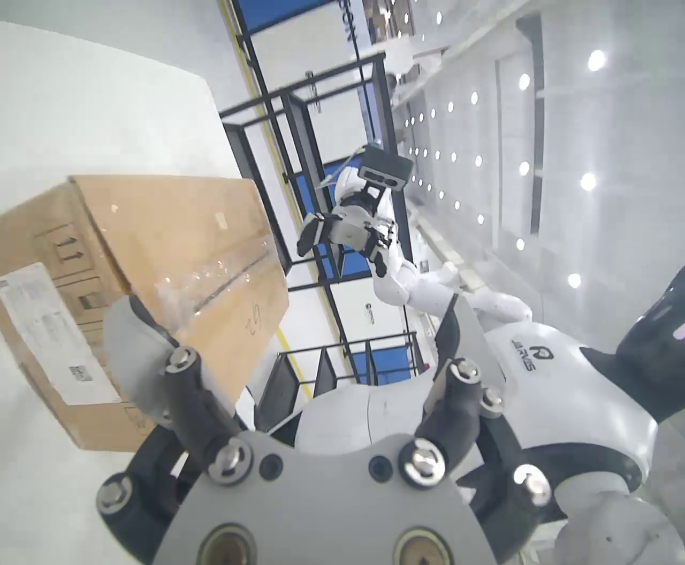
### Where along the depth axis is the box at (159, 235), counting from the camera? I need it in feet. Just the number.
0.7

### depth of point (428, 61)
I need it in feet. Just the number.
14.1

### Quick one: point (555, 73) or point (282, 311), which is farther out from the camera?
point (555, 73)

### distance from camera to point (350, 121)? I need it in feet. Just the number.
8.9

